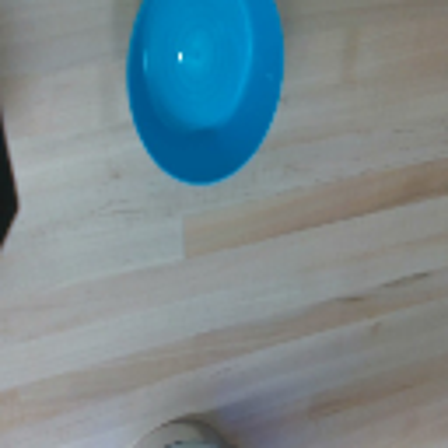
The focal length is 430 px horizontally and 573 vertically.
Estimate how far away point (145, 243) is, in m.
0.36
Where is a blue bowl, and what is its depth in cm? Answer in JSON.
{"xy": [204, 85], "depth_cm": 33.4}
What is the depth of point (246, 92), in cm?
33.9
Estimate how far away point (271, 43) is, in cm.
31.8
